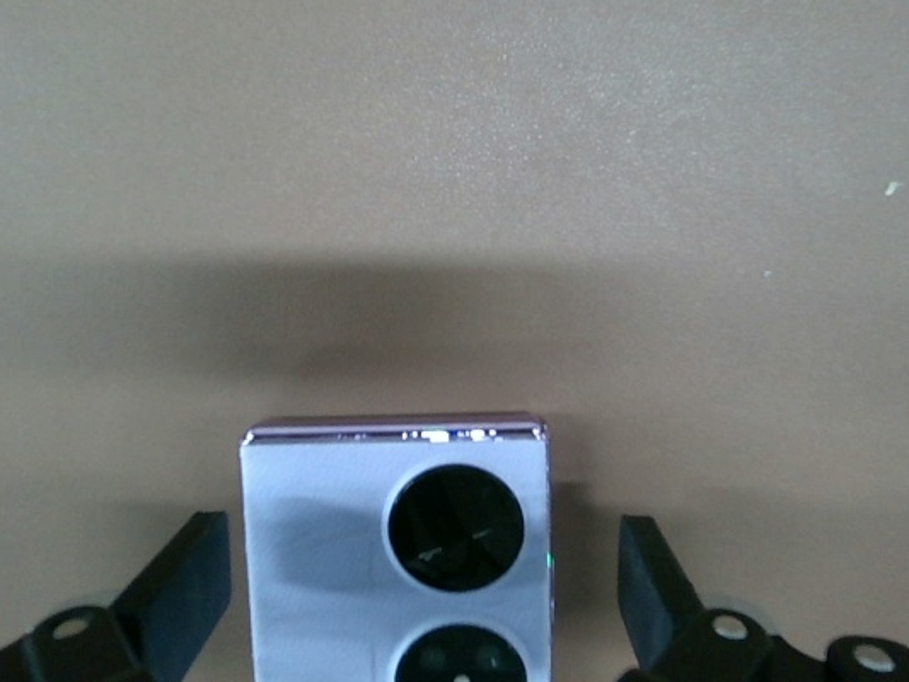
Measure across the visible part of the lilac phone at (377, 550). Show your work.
True span: about 7.2 cm
Opposite edges: (246, 553), (548, 547)
Apparent span = sqrt((548 - 246)^2 + (553 - 547)^2) = 302 px
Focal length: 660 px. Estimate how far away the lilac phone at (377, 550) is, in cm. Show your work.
Depth = focal length * true span / apparent span = 660 * 7.2 / 302 = 15.7 cm
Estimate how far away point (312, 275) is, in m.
0.166
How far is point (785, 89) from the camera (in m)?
0.160
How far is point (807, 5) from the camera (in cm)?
15.8
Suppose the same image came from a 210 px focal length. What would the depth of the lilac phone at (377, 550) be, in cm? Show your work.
Depth = focal length * true span / apparent span = 210 * 7.2 / 302 = 5.0 cm
